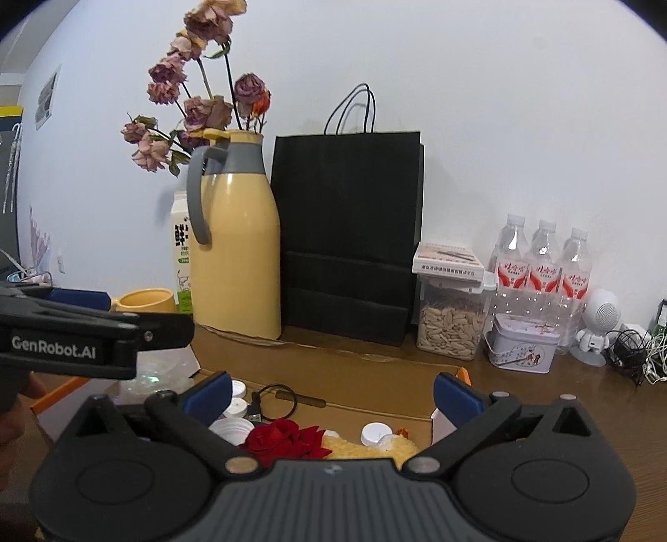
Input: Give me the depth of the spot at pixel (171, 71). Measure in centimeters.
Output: about 34.4 cm
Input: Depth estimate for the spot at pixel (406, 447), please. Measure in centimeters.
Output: about 19.9 cm
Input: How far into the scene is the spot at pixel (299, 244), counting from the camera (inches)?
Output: about 20.2 in
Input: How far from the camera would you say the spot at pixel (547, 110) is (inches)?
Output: about 15.0 in
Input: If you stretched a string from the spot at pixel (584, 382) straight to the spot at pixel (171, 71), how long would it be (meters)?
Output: about 0.822 m
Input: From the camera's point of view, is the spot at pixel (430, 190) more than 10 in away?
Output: yep
